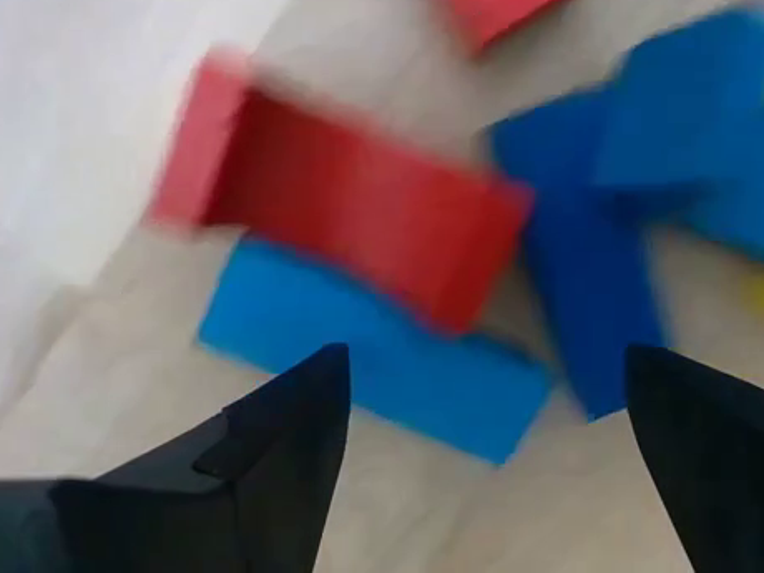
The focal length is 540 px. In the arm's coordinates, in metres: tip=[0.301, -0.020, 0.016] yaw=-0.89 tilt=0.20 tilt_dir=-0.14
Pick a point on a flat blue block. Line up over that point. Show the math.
Flat blue block: pixel (379, 366)
Spot straight below the gripper: (476, 362)
Offset right in the picture ≈ -0.021 m
Offset up in the picture ≈ 0.000 m
Picture right, in the arm's axes = (cos(yaw), sin(yaw)) = (cos(-0.89), sin(-0.89)) = (0.629, -0.777)
Picture up, in the arm's axes = (-sin(yaw), cos(yaw)) = (0.777, 0.629)
Move = offset right × picture right + offset up × picture up = -0.021 × (0.629, -0.777) + 0.000 × (0.777, 0.629) = (-0.013, 0.016) m
Target = tip + move = (0.301, -0.020) + (-0.013, 0.016) = (0.288, -0.004) m
Length of the move = √((-0.013)² + 0.016²) = 0.021 m
Lined up before moving (within 0.02 m)? 0.021 ≥ 0.02, so no
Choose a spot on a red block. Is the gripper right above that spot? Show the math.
Red block: pixel (354, 200)
Spot straight below the gripper: (476, 362)
Offset right in the picture ≈ -0.025 m
Offset up in the picture ≈ 0.034 m
Picture right, in the arm's axes = (cos(yaw), sin(yaw)) = (cos(-0.89), sin(-0.89)) = (0.629, -0.777)
Picture up, in the arm's axes = (-sin(yaw), cos(yaw)) = (0.777, 0.629)
Move = offset right × picture right + offset up × picture up = -0.025 × (0.629, -0.777) + 0.034 × (0.777, 0.629) = (0.011, 0.041) m
Target = tip + move = (0.301, -0.020) + (0.011, 0.041) = (0.312, 0.021) m
Length of the move = √(0.011² + 0.041²) = 0.042 m
Lined up (within 0.02 m)? 0.042 ≥ 0.02, so no
